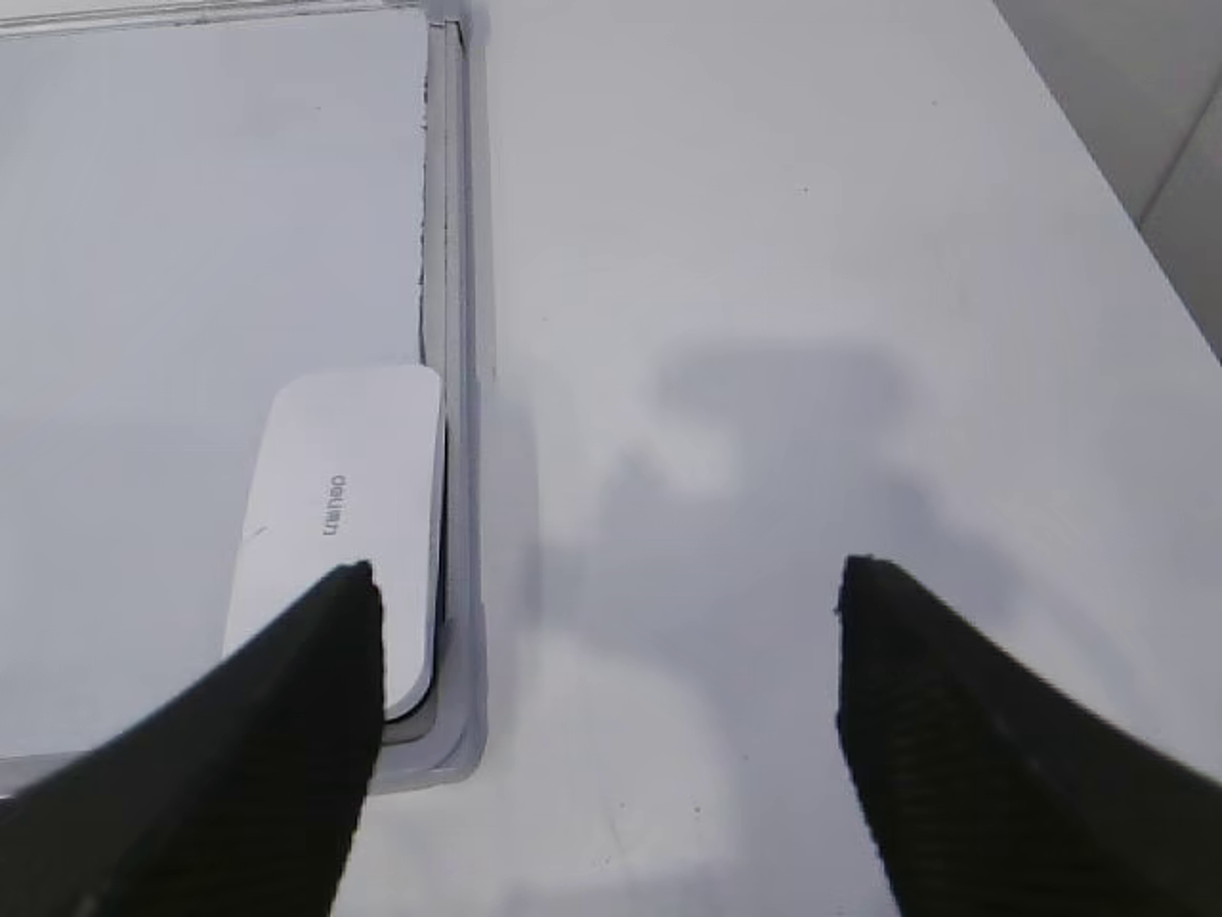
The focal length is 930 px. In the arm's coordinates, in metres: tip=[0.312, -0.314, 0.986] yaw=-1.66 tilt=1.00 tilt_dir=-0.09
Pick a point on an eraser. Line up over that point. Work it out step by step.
Eraser: at (340, 526)
Going straight down, the gripper lands at: (600, 842)
Offset right in the image ≈ -0.080 m
Offset up in the image ≈ 0.088 m
Image right, in the arm's axes = (cos(yaw), sin(yaw)) = (cos(-1.66), sin(-1.66)) = (-0.089, -0.996)
Image up, in the arm's axes = (-sin(yaw), cos(yaw)) = (0.996, -0.089)
Move = offset right × image right + offset up × image up = -0.080 × (-0.089, -0.996) + 0.088 × (0.996, -0.089) = (0.095, 0.072) m
Target = tip + move = (0.312, -0.314) + (0.095, 0.072) = (0.407, -0.242) m
Length of the move = √(0.095² + 0.072²) = 0.119 m
Lined up before moving (within 0.02 m)? 0.119 ≥ 0.02, so no
